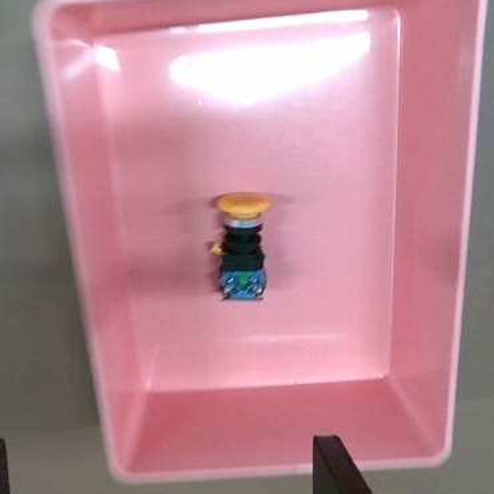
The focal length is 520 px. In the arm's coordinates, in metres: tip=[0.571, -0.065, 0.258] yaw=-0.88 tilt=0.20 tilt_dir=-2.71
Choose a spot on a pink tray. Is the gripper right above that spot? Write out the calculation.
Pink tray: pixel (318, 90)
Going straight down, the gripper lands at: (194, 230)
Offset right in the image ≈ 0.092 m
Offset up in the image ≈ 0.107 m
Image right, in the arm's axes = (cos(yaw), sin(yaw)) = (cos(-0.88), sin(-0.88)) = (0.637, -0.771)
Image up, in the arm's axes = (-sin(yaw), cos(yaw)) = (0.771, 0.637)
Move = offset right × image right + offset up × image up = 0.092 × (0.637, -0.771) + 0.107 × (0.771, 0.637) = (0.141, -0.003) m
Target = tip + move = (0.571, -0.065) + (0.141, -0.003) = (0.712, -0.068) m
Length of the move = √(0.141² + (-0.003)²) = 0.141 m
Lined up (within 0.02 m)? 0.141 ≥ 0.02, so no
